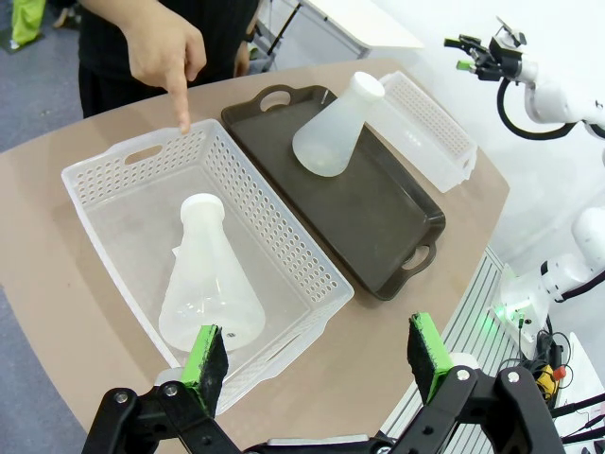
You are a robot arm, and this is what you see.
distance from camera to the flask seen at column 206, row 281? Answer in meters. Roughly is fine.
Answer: 0.30m
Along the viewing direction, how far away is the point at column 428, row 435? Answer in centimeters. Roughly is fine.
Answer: 7cm
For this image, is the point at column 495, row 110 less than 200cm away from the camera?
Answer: yes
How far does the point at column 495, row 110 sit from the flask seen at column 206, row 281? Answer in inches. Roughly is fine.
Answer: 61in
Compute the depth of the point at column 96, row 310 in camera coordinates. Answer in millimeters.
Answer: 317mm
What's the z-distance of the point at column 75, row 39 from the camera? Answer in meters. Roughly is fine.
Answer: 1.60m
